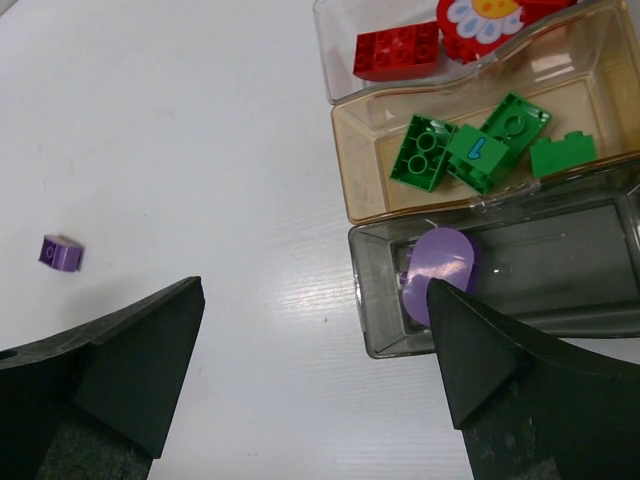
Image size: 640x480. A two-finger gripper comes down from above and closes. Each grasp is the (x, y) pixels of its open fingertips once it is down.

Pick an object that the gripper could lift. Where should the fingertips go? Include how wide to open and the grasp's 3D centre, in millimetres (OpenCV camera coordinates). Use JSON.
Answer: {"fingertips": [[61, 275], [70, 233]], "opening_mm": 54, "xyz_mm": [-324, 21, 478]}

